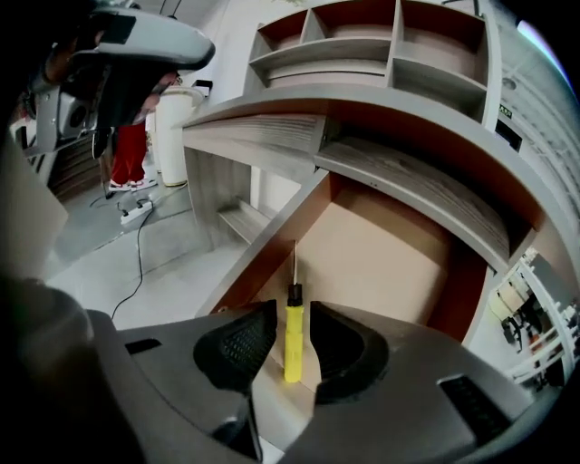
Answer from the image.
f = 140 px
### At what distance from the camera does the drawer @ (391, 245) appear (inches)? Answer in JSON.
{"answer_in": 5.0}

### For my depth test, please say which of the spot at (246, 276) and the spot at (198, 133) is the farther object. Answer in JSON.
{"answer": "spot at (198, 133)"}

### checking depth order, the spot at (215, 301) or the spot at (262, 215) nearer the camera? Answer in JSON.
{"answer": "spot at (215, 301)"}

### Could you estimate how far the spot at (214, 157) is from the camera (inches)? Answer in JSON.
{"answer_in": 21.5}

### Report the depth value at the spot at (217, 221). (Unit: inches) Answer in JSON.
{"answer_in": 29.2}

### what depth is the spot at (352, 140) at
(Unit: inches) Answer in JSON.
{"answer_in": 4.4}

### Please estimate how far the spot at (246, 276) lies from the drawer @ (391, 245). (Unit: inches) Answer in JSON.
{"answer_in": 5.8}

